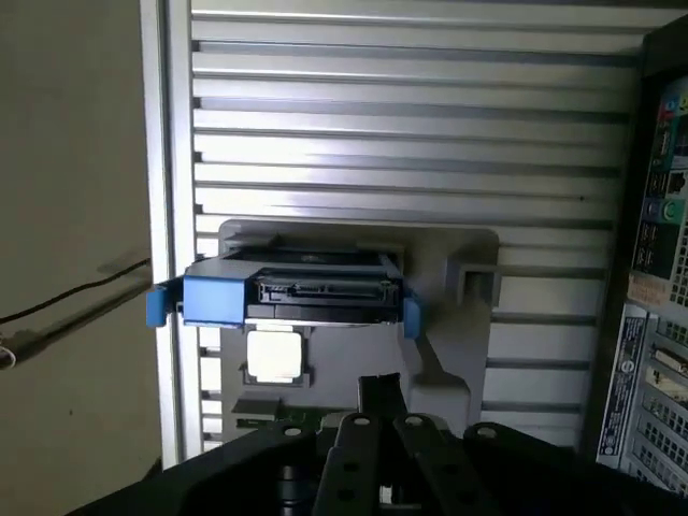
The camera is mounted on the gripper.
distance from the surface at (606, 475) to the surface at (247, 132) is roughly 31cm
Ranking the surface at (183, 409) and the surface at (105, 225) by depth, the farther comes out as the surface at (105, 225).
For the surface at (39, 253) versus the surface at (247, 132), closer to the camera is the surface at (247, 132).
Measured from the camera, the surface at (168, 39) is 32cm away.
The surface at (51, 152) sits 111cm from the camera.
